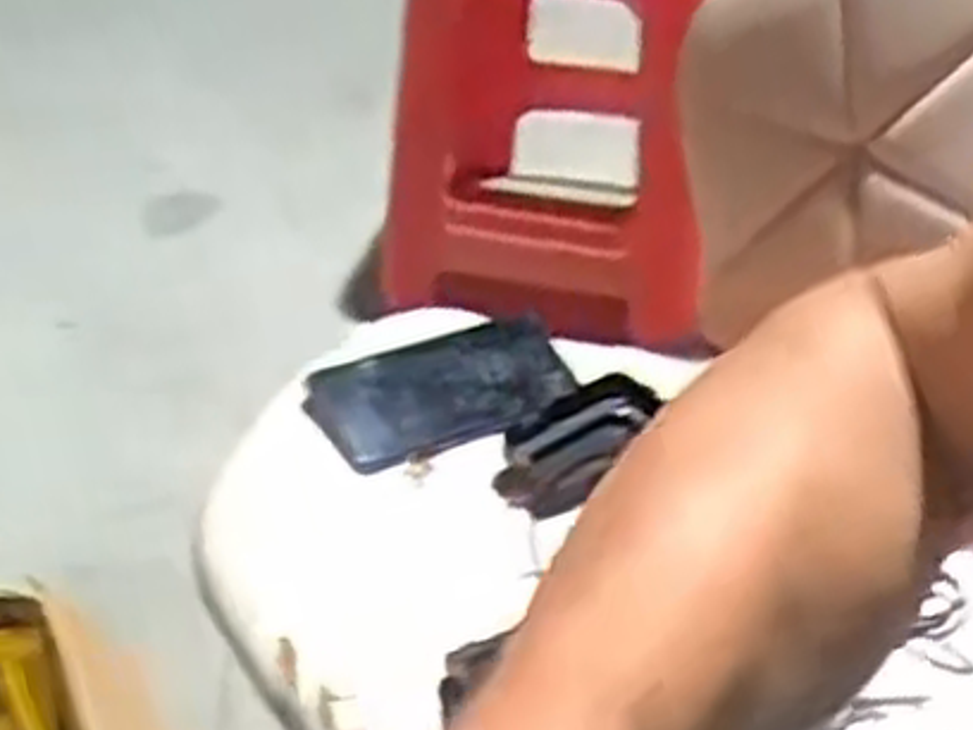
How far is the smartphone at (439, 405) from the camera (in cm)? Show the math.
Opposite edges: (320, 430), (562, 357)
Real span parallel to the image plane ~ 15.1 cm
Apparent span = sqrt((562 - 320)**2 + (430 - 357)**2) = 253 px
Focal length ~ 1550 px
Distance from the camera = focal length * real span / apparent span = 1550 * 15.1 / 253 = 92.5 cm
